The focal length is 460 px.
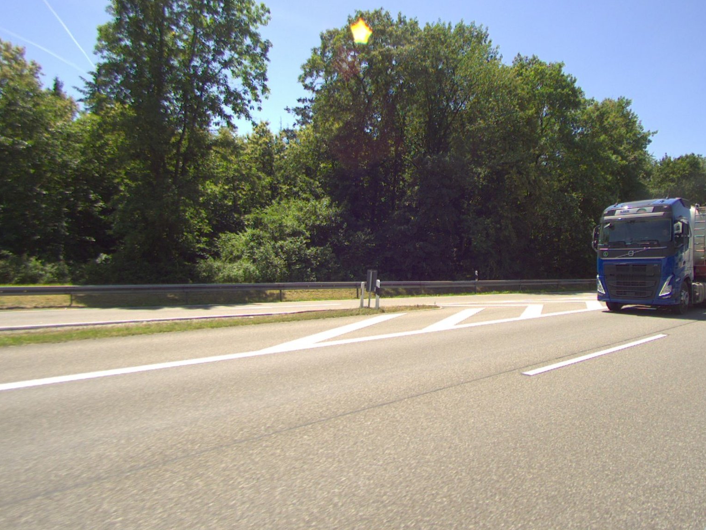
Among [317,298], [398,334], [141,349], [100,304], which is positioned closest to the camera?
[141,349]

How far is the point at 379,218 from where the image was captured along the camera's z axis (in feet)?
125

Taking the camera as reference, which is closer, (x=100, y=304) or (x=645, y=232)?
(x=645, y=232)

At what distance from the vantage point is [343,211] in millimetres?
33586

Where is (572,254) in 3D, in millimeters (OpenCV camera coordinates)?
(20216, -924, 41371)

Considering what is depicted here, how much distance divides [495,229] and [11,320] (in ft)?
93.7

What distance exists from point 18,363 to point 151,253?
78.2 ft

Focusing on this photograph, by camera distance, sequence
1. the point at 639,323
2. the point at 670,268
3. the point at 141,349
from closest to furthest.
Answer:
1. the point at 141,349
2. the point at 639,323
3. the point at 670,268

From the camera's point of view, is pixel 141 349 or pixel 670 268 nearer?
pixel 141 349

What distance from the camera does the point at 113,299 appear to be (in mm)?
20806

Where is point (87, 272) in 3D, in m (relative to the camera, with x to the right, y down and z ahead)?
(-15.05, 0.41, 27.08)

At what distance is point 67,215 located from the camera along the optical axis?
115 ft

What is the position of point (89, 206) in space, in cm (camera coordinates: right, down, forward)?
(-2055, -439, 3738)

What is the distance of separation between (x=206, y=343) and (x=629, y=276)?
13282 mm

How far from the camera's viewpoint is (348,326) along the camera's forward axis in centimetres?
1112

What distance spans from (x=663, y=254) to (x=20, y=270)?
29.7m

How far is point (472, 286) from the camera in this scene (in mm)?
32015

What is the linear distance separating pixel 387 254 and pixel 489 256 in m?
8.09

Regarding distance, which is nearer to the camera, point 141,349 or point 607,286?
point 141,349

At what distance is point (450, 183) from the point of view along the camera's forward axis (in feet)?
111

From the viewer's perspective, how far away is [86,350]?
8221 mm

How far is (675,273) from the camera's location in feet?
45.3

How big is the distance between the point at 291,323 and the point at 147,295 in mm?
12730
